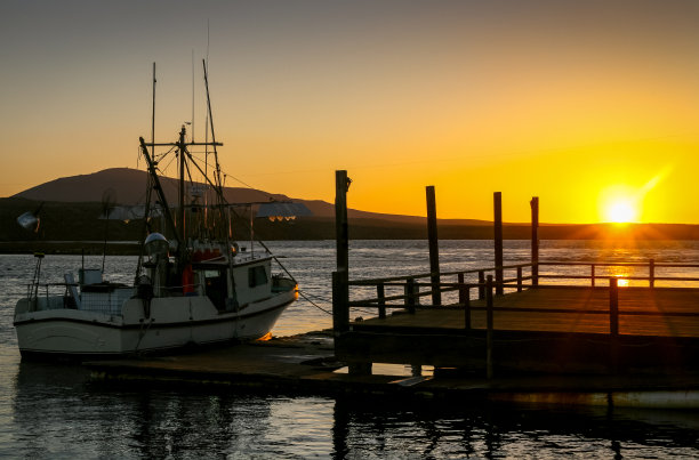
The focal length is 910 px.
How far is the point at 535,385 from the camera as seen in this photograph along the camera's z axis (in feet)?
59.0

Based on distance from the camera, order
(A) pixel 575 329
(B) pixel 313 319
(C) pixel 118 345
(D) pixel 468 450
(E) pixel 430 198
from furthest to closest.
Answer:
(B) pixel 313 319
(E) pixel 430 198
(C) pixel 118 345
(A) pixel 575 329
(D) pixel 468 450

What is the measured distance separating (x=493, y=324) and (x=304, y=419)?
4786 mm

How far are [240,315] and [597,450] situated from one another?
50.7 feet

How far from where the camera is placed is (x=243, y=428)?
18.2 metres

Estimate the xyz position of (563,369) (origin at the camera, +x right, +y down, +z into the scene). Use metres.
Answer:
(4.40, 2.86, 18.70)

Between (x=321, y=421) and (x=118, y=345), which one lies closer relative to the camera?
(x=321, y=421)

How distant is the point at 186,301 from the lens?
26.9 m

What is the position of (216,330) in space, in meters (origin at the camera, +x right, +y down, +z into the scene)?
(-4.09, 3.09, 28.02)

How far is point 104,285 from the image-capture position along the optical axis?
2753cm

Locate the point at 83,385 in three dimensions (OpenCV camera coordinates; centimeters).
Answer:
(-680, 398, 2331)

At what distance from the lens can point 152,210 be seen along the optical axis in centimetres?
3109

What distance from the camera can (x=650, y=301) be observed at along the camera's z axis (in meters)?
25.4

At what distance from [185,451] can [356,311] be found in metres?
31.6

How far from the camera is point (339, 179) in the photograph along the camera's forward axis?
880 inches

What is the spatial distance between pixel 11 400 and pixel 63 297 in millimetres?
6798

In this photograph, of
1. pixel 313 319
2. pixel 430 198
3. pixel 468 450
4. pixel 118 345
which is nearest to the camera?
pixel 468 450

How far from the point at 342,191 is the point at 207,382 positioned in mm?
5621

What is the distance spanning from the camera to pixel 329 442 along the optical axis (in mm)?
17000

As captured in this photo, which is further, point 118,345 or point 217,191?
point 217,191

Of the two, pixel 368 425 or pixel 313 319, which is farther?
pixel 313 319

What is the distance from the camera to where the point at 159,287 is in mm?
26797

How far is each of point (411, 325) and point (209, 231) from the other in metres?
13.6
